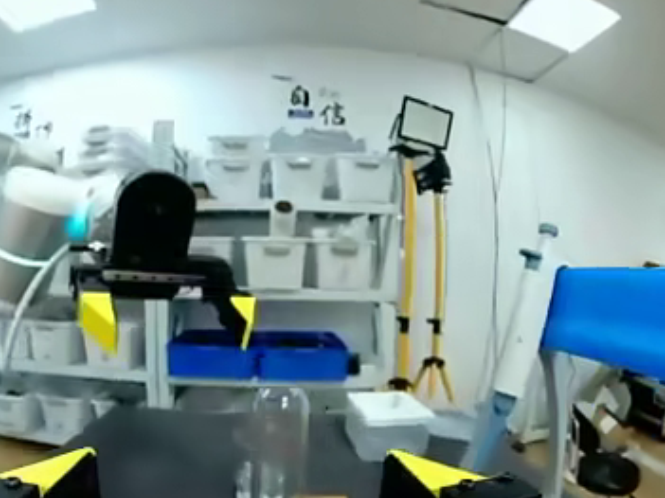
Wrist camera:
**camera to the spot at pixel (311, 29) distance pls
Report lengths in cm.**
~238 cm.

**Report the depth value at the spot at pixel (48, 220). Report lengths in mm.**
~353 mm.

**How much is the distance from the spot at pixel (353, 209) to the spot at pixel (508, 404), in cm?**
~164 cm.

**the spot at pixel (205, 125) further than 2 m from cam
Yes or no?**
Yes.

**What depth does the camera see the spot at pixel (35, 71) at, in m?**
~2.23 m.

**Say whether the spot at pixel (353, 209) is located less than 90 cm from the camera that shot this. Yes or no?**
No.

